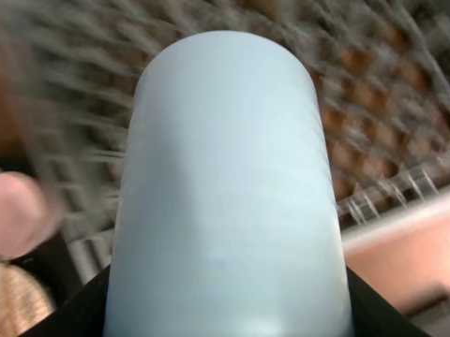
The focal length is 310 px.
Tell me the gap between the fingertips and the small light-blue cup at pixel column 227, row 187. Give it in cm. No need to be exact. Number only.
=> 4
